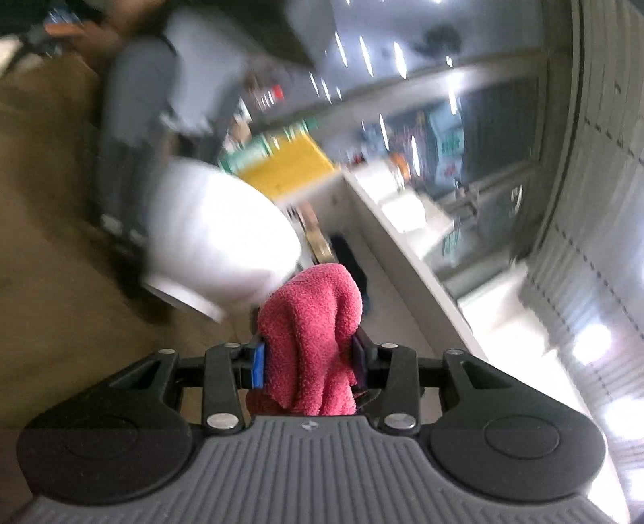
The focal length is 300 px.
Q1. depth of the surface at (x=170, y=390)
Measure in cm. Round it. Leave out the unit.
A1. 7

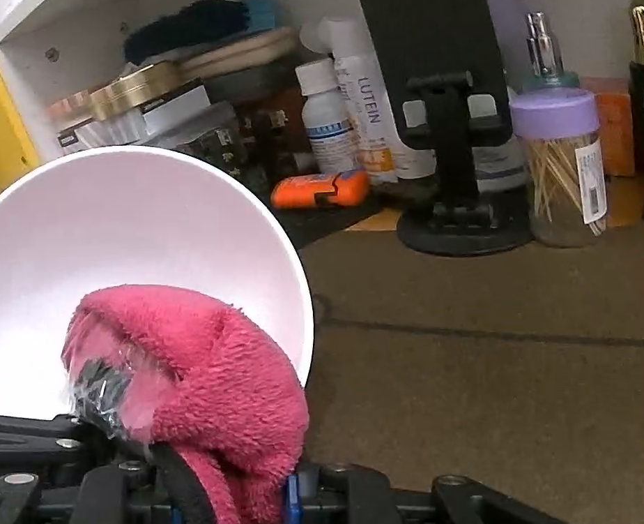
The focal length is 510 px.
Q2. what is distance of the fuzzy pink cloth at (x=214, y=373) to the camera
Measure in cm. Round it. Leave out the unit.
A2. 11

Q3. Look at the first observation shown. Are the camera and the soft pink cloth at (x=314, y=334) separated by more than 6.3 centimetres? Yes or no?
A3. Yes

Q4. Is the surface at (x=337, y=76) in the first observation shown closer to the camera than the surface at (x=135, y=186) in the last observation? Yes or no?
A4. No

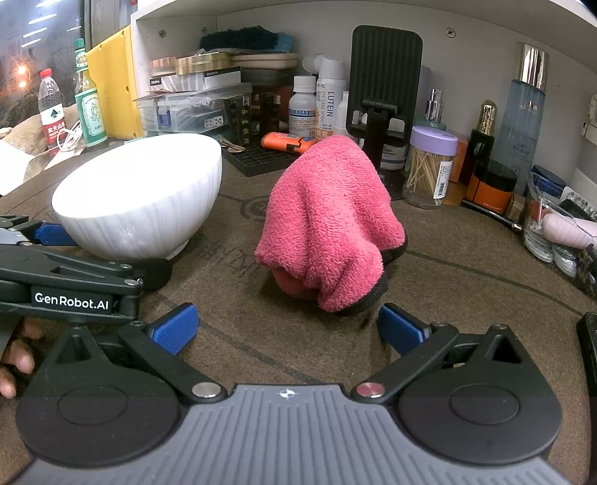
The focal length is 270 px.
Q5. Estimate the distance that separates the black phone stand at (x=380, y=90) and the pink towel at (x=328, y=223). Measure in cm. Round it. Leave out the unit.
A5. 19

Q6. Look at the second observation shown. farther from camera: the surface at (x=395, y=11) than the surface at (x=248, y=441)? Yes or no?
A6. Yes

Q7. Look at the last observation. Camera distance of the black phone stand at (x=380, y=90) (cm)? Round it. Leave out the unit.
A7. 22

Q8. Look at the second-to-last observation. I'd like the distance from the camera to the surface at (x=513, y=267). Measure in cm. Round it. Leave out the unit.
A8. 25

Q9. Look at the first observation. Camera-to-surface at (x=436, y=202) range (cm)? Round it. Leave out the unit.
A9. 172

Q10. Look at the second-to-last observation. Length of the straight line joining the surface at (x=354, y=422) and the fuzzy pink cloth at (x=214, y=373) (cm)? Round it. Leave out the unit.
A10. 9

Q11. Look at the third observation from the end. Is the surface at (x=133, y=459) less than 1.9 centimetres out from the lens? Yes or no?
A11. No

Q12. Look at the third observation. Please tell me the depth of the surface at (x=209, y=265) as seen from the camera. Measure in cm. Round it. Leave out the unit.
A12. 19

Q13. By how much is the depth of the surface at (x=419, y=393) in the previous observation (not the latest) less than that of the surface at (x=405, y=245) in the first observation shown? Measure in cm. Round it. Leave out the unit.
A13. 25

